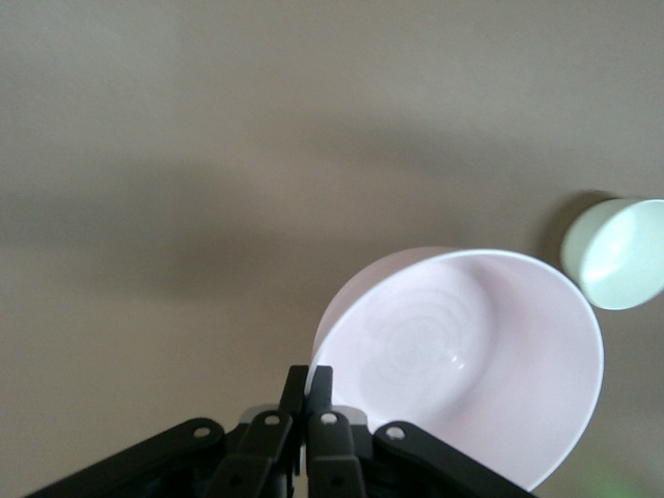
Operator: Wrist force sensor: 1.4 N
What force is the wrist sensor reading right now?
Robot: 1.4 N
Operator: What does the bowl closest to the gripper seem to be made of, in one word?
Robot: Plastic
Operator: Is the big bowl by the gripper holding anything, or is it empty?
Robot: The big bowl is empty.
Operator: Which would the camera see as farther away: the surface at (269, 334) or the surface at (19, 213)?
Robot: The surface at (269, 334)
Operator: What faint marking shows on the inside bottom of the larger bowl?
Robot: Faint concentric rings
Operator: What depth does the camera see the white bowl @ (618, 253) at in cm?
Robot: Around 42.4 centimetres
